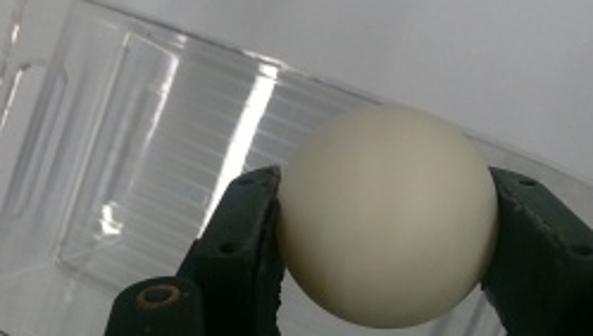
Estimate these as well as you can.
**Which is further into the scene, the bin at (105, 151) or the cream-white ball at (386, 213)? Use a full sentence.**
Seen from the camera, of the bin at (105, 151) and the cream-white ball at (386, 213) the further one is the bin.

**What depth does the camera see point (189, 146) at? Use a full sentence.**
The estimated depth of point (189, 146) from the camera is 30.4 cm.

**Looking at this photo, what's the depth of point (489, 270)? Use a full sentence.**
In camera coordinates, point (489, 270) has a depth of 8.2 cm.

